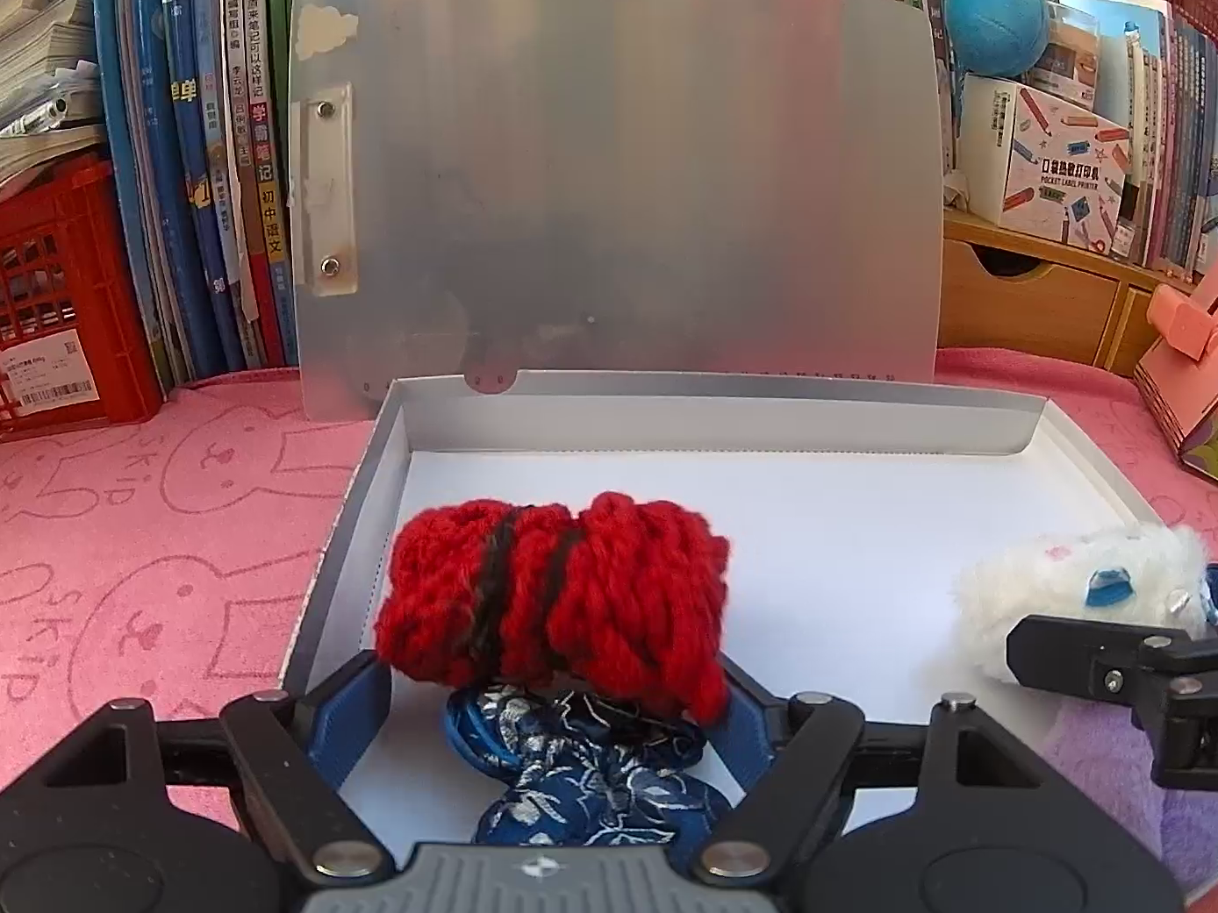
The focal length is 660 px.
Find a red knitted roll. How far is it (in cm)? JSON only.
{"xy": [610, 595], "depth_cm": 12.0}
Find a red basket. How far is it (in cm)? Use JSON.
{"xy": [0, 325], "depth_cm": 25.4}
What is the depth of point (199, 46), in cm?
21.0
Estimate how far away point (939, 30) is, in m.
0.266
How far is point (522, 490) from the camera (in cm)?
23.8
